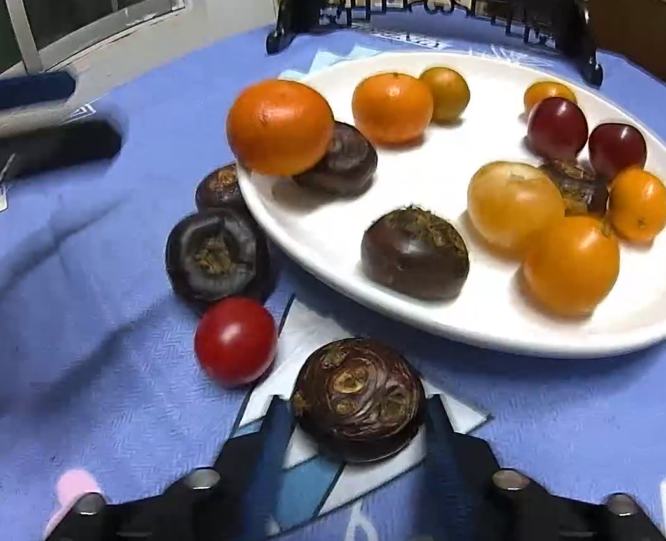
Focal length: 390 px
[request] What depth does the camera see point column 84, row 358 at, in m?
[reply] 0.15 m
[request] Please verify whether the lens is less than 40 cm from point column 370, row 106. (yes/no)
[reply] yes
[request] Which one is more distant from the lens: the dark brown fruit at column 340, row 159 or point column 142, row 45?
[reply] point column 142, row 45
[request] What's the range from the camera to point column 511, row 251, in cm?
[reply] 14 cm
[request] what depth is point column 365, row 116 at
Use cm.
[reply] 20 cm
